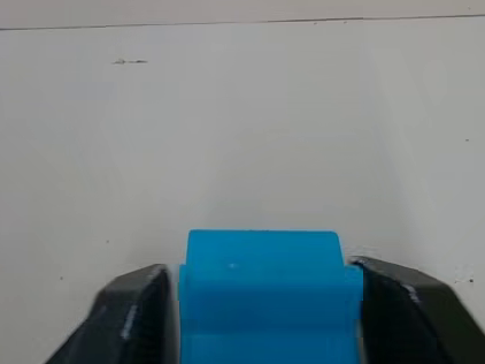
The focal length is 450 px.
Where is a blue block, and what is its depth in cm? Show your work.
Pixel: (270, 300)
Opposite edges: (181, 318), (358, 318)
Size in the image = 358 - 181 = 177 px
Actual size ≈ 3.1 cm
Distance from the camera = focal length · actual size / size in the image = 450 · 3.1 / 177 = 7.9 cm
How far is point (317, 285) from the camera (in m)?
0.08
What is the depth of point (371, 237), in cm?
11.5
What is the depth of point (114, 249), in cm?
11.5
